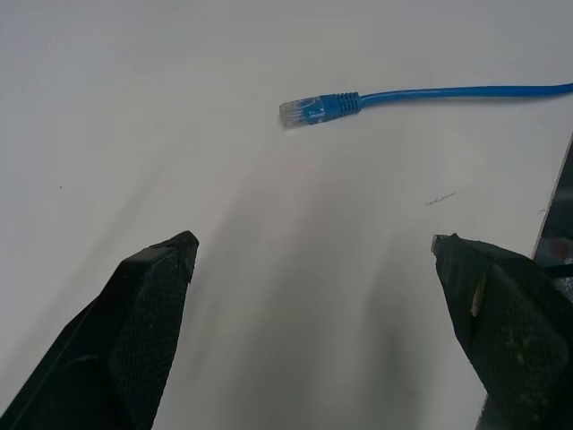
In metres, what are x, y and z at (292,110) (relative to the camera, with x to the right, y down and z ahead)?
(0.003, -0.053, 0.177)

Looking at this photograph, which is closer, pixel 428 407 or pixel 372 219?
pixel 428 407

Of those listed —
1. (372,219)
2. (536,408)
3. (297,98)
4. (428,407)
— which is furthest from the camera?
(297,98)

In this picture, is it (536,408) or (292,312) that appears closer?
(536,408)

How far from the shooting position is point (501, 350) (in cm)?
6.9

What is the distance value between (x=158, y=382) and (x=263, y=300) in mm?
72

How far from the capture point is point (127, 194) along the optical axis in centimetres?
16.8

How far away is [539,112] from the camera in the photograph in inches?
6.87

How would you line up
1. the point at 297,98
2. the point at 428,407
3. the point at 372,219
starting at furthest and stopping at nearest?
1. the point at 297,98
2. the point at 372,219
3. the point at 428,407

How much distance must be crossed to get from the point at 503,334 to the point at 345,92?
146 millimetres

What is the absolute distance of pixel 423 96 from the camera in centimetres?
17.6

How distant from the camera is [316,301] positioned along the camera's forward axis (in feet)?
0.475

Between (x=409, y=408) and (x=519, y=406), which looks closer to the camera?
(x=519, y=406)

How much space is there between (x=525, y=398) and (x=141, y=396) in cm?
7.1

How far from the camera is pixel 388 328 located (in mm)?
138

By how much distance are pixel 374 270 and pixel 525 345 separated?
0.086 meters

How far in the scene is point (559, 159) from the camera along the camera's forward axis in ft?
0.546

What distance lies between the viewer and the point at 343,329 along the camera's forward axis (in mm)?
140

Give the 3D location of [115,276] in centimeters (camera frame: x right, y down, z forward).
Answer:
(-3.5, 1.2, 7.2)

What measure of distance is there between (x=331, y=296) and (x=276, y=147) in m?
0.077

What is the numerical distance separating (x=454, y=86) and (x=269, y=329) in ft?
0.500

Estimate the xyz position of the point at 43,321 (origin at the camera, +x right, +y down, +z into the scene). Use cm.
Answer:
(-10.2, 4.4, 14.6)

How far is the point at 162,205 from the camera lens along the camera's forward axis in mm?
165
